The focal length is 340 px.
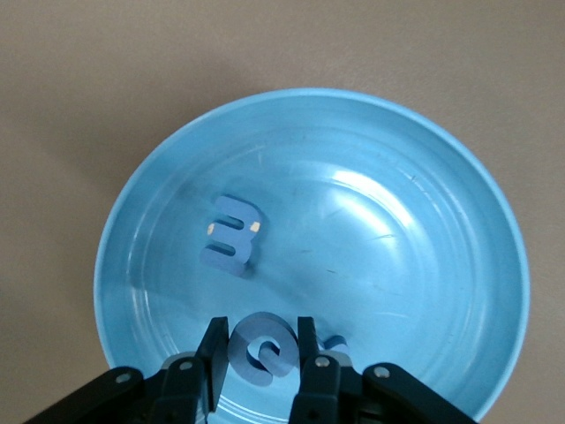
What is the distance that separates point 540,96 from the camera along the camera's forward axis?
0.16 metres

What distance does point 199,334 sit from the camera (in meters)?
0.18

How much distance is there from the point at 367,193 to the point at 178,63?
10.9 cm

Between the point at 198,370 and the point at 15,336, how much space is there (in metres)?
0.14

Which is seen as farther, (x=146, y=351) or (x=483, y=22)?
(x=146, y=351)

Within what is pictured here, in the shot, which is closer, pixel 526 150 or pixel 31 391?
pixel 526 150

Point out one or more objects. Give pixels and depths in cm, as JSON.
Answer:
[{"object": "blue rounded letter", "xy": [264, 355], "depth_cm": 14.7}]

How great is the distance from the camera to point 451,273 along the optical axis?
16.9 cm

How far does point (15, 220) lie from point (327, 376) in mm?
176

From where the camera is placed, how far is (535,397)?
0.19 metres

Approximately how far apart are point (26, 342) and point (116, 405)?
0.437 feet

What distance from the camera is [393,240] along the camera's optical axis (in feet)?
0.56

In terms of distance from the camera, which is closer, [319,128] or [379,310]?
[319,128]

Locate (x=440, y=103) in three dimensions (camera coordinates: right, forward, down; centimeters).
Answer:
(7.3, 16.0, -5.2)

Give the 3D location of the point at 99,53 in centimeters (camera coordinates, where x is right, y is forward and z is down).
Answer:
(-8.8, 16.0, -7.6)

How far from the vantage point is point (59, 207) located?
17.5cm

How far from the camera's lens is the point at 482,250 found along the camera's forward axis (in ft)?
0.53

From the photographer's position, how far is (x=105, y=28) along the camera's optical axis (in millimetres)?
158
